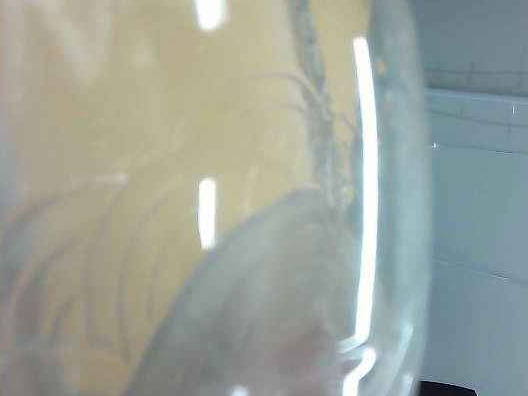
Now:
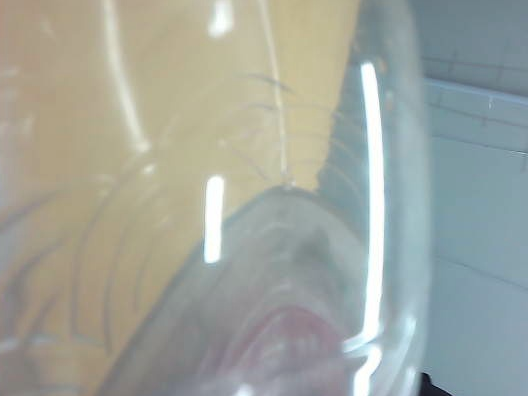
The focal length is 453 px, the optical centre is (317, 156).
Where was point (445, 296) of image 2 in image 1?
[486, 309]
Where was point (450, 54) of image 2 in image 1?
[467, 64]
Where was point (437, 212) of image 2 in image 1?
[469, 223]
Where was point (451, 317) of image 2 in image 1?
[494, 330]
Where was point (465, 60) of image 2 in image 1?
[483, 68]
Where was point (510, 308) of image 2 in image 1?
out of view
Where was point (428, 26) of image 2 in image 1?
[443, 38]
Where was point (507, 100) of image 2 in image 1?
out of view
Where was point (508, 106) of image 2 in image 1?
out of view
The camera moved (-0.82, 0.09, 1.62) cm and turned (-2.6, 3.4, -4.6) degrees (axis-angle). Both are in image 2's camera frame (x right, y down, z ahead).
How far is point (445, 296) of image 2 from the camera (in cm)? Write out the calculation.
Same point in image 1: (486, 309)
Lens distortion: small
Corrected for the turn = (486, 309) rotated by (2.6, -3.4, 4.6) degrees = (442, 295)
Parallax in x = 442 − 445 = -3 px, too small to triangulate
Depth by eye ≈ 167.7 cm
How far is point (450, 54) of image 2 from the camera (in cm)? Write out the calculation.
Same point in image 1: (467, 64)
Lens distortion: small
Corrected for the turn = (467, 64) rotated by (2.6, -3.4, 4.6) degrees = (447, 55)
Parallax in x = 447 − 450 = -3 px, too small to triangulate
Depth by eye ≈ 170.0 cm
